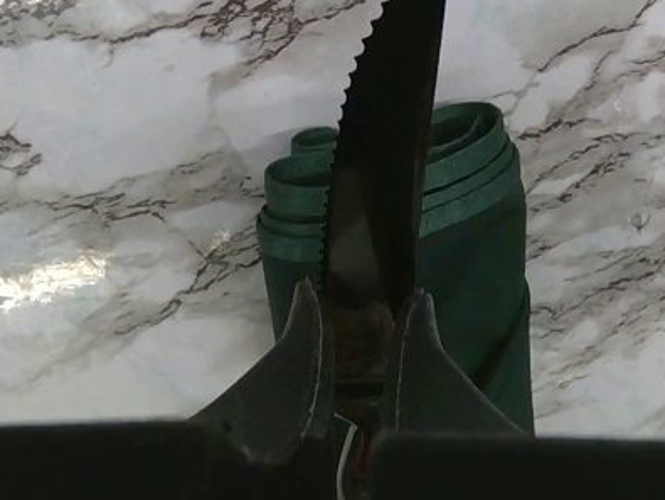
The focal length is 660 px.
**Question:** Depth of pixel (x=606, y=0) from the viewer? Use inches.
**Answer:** 7.8 inches

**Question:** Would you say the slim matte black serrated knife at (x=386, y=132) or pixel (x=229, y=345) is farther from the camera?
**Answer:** pixel (x=229, y=345)

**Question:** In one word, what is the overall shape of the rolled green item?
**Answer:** Cylindrical

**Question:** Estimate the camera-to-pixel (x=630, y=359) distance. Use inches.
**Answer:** 10.1 inches

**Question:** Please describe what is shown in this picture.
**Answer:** A gripper holds a dark serrated blade above a rolled green item resting on a white marble-patterned surface.

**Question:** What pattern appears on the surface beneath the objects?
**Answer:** Marble-like veining

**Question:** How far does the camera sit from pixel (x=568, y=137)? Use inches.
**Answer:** 8.4 inches

